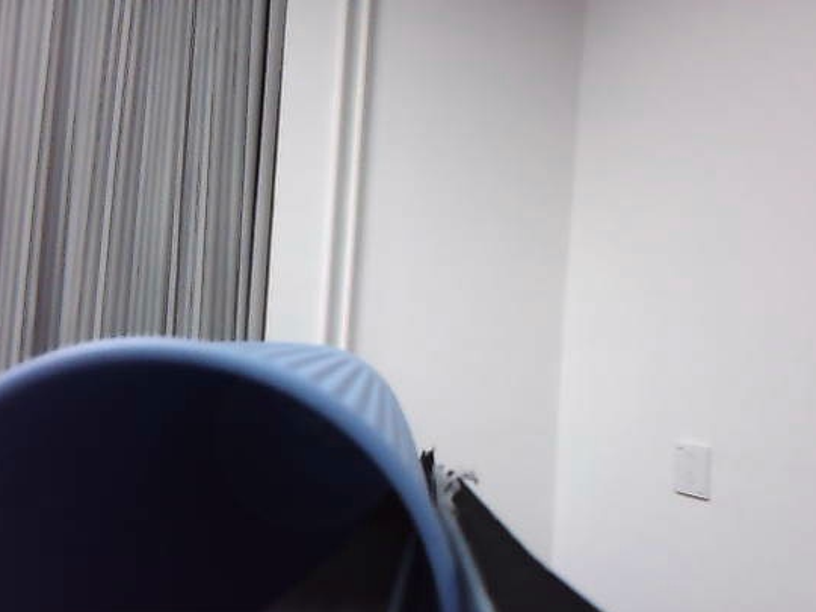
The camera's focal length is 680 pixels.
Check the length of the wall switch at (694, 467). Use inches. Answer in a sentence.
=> The actual length of the wall switch at (694, 467) is close to 4.0 in.
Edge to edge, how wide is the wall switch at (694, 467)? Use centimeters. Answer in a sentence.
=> A gripper closing on the wall switch at (694, 467) needs an opening of about 7.3 cm.
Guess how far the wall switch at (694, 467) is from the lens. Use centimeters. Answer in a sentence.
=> From the viewpoint of this photo, the wall switch at (694, 467) is 127.5 cm away.
